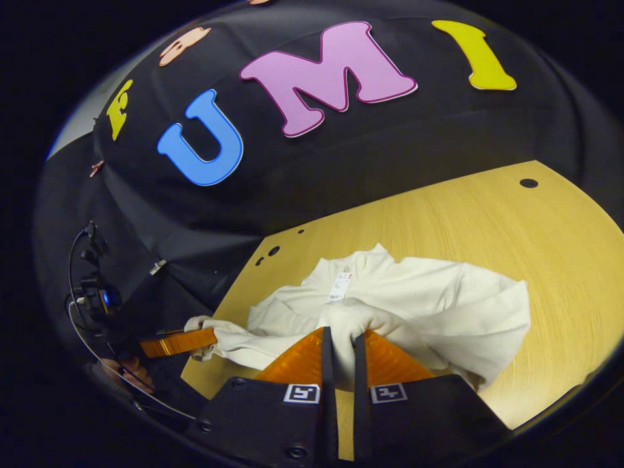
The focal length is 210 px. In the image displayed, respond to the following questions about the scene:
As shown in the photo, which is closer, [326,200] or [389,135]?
[389,135]

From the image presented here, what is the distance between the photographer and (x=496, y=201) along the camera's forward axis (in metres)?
0.352

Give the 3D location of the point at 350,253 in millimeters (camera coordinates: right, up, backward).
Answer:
(93, -55, -496)

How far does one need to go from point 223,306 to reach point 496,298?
694mm

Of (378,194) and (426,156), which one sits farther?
(378,194)

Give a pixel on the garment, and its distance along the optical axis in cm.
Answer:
[440,305], 25.0 cm

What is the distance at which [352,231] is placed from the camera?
57.0 centimetres

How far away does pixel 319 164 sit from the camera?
48.3cm

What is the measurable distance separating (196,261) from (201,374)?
21.56 inches

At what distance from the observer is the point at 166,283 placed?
0.773 metres

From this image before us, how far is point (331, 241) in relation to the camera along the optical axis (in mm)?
585

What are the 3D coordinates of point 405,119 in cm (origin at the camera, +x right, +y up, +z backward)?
(20.3, 29.9, -37.2)

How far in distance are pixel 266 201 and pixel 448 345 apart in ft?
1.842

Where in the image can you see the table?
[537,260]

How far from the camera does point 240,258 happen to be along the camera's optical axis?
80.0 centimetres

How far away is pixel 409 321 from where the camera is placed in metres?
0.258

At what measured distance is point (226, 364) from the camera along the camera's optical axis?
36.4 cm

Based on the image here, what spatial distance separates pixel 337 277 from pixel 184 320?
0.830 metres

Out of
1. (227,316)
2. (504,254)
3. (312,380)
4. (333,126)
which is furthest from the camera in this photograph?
(227,316)
